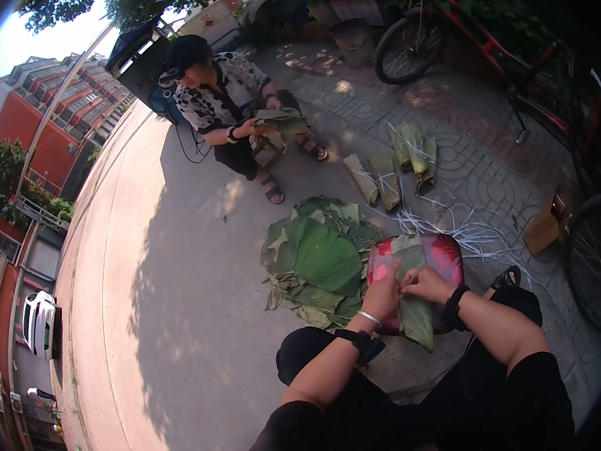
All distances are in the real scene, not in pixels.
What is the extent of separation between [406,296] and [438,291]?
0.11m

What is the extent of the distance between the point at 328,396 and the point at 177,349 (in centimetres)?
129.9

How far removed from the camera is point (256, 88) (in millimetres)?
959

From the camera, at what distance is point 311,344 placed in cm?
43.8

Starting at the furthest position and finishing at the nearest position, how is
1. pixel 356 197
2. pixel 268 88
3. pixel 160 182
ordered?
1. pixel 160 182
2. pixel 356 197
3. pixel 268 88

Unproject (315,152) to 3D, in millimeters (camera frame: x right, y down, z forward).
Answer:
(91, -439, 1334)

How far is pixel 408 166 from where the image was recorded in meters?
0.93

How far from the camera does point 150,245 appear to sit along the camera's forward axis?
5.913 ft

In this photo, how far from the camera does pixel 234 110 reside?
993mm

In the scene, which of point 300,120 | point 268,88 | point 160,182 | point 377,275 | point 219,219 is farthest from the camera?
point 160,182

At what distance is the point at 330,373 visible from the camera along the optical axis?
349mm

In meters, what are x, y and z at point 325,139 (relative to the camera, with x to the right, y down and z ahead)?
(0.155, -0.524, 1.336)

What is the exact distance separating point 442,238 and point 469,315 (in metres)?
0.26

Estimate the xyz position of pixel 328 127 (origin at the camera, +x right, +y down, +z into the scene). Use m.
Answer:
(0.182, -0.606, 1.337)

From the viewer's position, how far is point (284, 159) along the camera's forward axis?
1427 millimetres

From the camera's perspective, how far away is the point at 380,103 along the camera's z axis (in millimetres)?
1224

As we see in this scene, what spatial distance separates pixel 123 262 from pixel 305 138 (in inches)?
88.63

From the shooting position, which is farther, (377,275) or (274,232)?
(274,232)

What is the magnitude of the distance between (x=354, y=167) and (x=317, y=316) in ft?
2.39

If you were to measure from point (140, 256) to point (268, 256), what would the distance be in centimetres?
157.4

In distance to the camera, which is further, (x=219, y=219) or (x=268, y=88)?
(x=219, y=219)

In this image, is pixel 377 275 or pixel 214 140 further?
pixel 214 140

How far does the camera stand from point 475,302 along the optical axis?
0.34 meters
